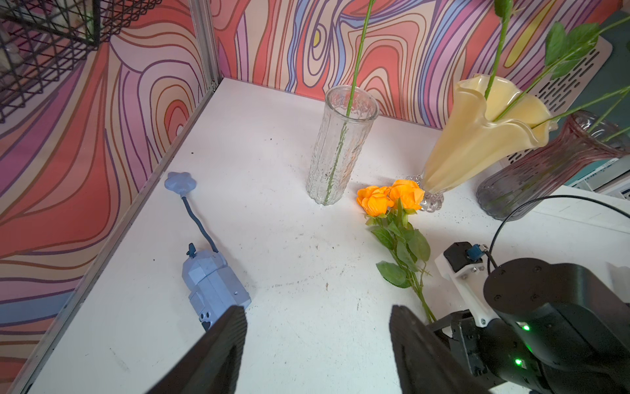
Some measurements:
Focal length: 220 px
(1) Estimate how far from the lens the blue toy at (211, 283) is. I need it in centimetres. A rough figure will do. Reply in plain English.
Solution: 28 cm.
(2) If you measured straight from the spot at pixel (214, 351) to the spot at pixel (107, 313) with a ruler, what would you get? I need it in centimetres. A rough figure will do. Reply in plain English.
Solution: Somewhere around 34 cm.
(3) camera to the spot at pixel (214, 351) distance pls
I need it in centimetres. A rough figure will do. Reply in plain English.
Solution: That's 7 cm.
(4) For this image, determine the depth of the spot at pixel (411, 17). I need it in centimetres. A rough figure will do. Reply in plain English.
Solution: Close to 50 cm.
